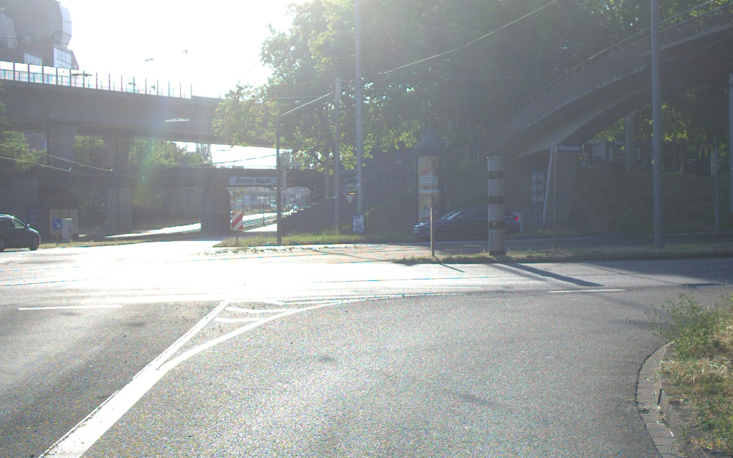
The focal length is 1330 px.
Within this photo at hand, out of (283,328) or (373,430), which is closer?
(373,430)

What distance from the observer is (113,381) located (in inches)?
448

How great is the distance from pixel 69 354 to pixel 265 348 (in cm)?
200

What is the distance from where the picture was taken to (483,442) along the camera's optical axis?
28.4 ft

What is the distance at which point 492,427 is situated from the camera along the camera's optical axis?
921cm

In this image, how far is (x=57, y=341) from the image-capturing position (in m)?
15.0

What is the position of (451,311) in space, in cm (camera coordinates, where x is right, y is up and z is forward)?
(120, -115, 1871)

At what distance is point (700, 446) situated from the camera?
7.95m

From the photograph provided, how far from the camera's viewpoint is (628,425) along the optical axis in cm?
940

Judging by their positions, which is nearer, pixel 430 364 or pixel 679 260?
pixel 430 364

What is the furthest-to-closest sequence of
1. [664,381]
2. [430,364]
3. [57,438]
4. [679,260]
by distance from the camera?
[679,260], [430,364], [664,381], [57,438]

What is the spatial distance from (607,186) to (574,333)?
6154 cm

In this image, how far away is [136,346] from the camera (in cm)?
1440

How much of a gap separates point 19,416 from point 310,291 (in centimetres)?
1333

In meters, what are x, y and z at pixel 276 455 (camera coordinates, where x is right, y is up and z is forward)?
(-0.54, -1.36, 8.09)

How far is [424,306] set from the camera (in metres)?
19.3

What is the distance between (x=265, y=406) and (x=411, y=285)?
1409cm

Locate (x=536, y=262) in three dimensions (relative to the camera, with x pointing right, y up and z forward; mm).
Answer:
(4029, -792, 31633)

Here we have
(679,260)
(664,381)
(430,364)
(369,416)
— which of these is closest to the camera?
(369,416)

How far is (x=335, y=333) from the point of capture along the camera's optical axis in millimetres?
15603

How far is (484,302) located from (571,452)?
11657mm

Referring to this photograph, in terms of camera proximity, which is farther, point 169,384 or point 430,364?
point 430,364

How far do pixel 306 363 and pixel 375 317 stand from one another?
5017mm
